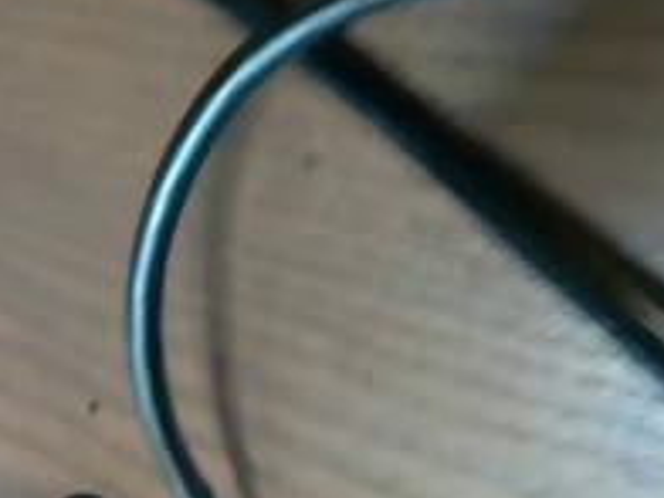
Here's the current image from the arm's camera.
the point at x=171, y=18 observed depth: 13.8 cm
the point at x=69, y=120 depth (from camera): 16.1 cm
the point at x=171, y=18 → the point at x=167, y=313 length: 4.6 cm
